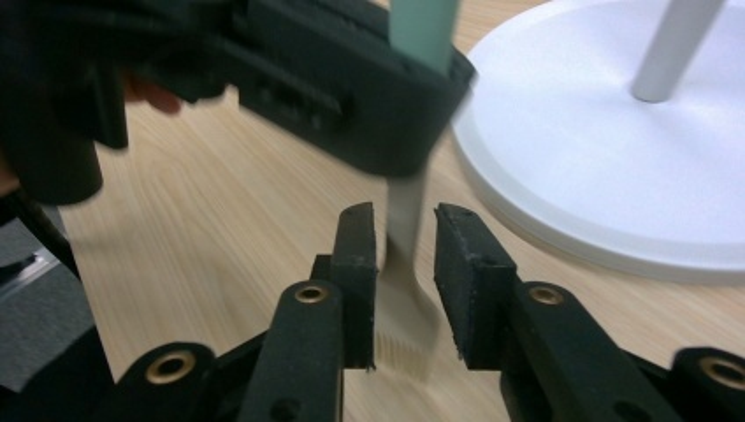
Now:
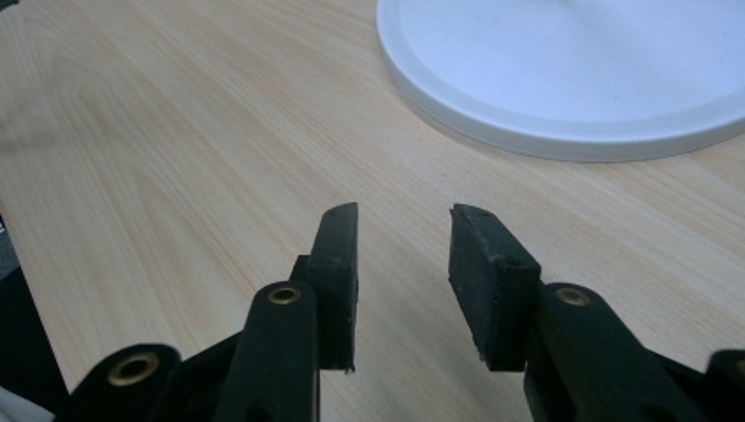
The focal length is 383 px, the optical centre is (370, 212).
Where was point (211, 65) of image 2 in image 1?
[285, 155]
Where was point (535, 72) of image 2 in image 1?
[621, 183]
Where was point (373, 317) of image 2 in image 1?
out of view
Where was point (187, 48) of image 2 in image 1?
[260, 135]
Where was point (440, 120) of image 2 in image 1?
[523, 227]
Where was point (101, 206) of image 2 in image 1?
[183, 300]
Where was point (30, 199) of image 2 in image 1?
[115, 287]
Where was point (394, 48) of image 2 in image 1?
[471, 150]
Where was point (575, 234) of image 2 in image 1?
hidden
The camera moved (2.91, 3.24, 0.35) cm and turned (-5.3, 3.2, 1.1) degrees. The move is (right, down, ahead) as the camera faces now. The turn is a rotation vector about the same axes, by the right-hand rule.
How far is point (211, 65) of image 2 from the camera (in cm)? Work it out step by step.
In image 1: (285, 155)
Lens distortion: small
Corrected for the turn = (285, 155) rotated by (5.3, -3.2, -1.1) degrees = (259, 119)
Shift in y = 119 - 65 = 54 px
Pixels from centre = 119 - 212 = -93 px
Depth = (focal length × move down - pixels from centre × move ahead) / shift = (383 × 3.24 - (-93) × 0.35) / 54 = (1240.92 - (-32.55)) / 54 = 1273.47 / 54 = 23.6 cm
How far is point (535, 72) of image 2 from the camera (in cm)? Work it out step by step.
In image 1: (621, 183)
Lens distortion: small
Corrected for the turn = (621, 183) rotated by (5.3, -3.2, -1.1) degrees = (593, 144)
Shift in y = 144 - 72 = 72 px
Pixels from centre = 144 - 212 = -68 px
Depth = (focal length × move down - pixels from centre × move ahead) / shift = (383 × 3.24 - (-68) × 0.35) / 72 = (1240.92 - (-23.8)) / 72 = 1264.72 / 72 = 17.6 cm
